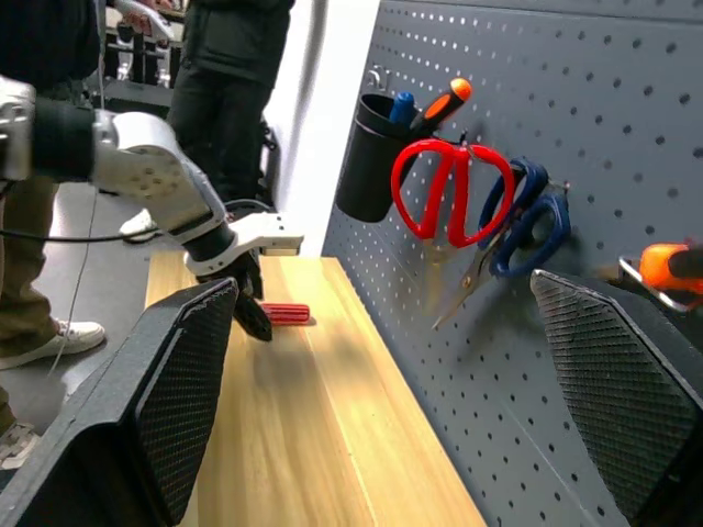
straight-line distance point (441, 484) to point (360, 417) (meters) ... 0.10
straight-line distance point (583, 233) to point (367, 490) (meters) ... 0.28
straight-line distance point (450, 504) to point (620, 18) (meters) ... 0.39
